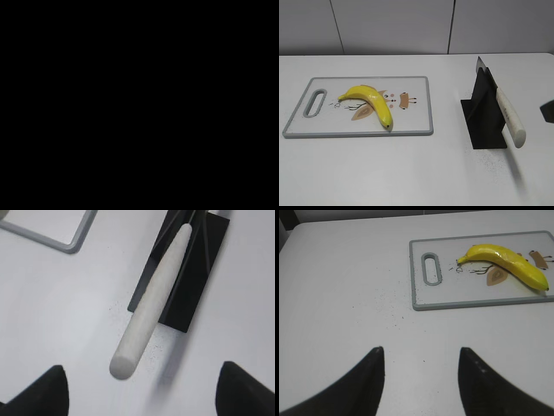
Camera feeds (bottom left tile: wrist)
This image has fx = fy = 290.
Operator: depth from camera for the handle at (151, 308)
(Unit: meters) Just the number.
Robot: 0.204
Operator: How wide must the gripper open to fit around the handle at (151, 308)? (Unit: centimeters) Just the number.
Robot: 1.8
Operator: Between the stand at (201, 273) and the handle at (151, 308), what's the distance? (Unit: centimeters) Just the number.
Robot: 16.7
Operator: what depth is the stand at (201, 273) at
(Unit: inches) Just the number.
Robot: 13.7
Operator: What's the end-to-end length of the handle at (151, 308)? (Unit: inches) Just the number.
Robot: 5.1
